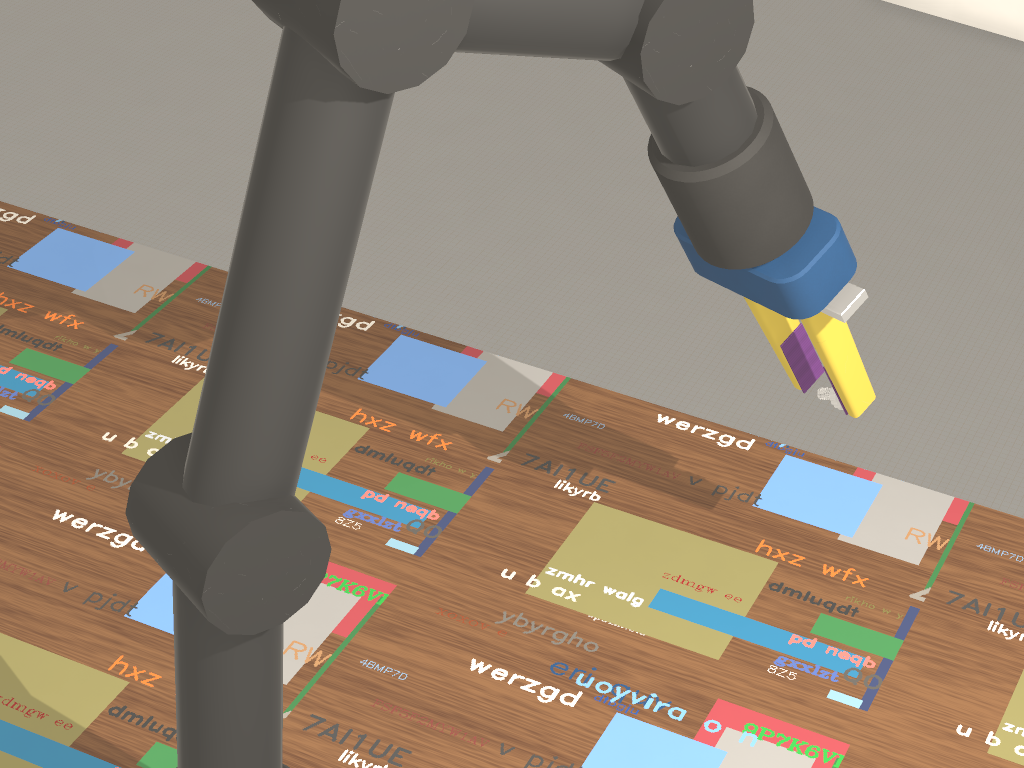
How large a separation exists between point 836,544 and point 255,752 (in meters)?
0.398

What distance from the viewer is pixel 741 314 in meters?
3.061

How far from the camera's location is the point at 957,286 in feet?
10.353

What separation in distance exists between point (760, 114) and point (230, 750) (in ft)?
1.119

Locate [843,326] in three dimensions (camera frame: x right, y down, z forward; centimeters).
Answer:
(15.0, -2.6, 103.5)

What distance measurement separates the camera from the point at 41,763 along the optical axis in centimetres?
104.4

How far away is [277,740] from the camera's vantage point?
0.949 metres

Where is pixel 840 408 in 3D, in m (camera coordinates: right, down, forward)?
(0.155, 0.012, 1.082)

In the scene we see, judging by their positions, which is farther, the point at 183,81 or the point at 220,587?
the point at 183,81

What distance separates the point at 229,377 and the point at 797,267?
0.872 feet

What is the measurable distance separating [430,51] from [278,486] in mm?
182

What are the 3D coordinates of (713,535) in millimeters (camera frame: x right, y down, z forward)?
(107, 80, 1216)

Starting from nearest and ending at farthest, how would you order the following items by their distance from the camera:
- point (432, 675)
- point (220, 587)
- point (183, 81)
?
1. point (220, 587)
2. point (432, 675)
3. point (183, 81)

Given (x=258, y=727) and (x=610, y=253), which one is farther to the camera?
(x=610, y=253)

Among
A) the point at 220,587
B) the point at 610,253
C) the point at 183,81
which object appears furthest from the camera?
the point at 183,81

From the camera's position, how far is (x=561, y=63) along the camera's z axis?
3657 mm

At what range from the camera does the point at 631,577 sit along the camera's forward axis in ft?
3.879

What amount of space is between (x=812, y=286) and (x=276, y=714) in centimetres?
29.0

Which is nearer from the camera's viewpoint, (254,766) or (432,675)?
(254,766)

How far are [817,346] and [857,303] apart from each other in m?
0.046

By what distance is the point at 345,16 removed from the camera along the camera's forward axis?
765 millimetres

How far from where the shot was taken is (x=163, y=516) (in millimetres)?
880

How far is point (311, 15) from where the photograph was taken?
2.544ft
